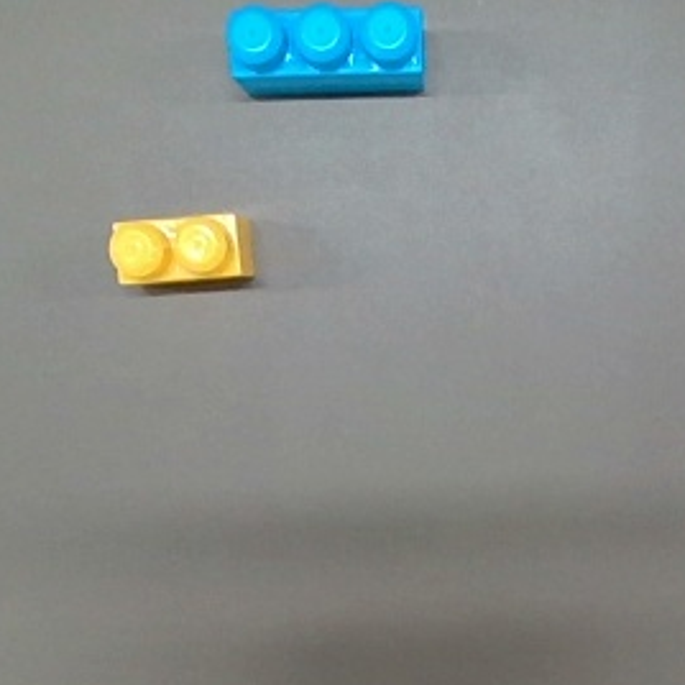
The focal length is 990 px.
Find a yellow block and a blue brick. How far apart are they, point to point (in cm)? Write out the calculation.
Yellow block: at (162, 249), depth: about 50.0 cm
Blue brick: at (320, 49), depth: about 47.2 cm
Difference in the image plane: about 12.2 cm
Depth difference = 50.0 - 47.2 = 2.8 cm
Straight-line distance = sqrt(difference in the image plane^2 + depth difference^2) = sqrt(12.2^2 + 2.8^2) = 12.5 cm
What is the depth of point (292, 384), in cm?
54.5
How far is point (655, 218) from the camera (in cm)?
53.0
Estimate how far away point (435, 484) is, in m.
0.554
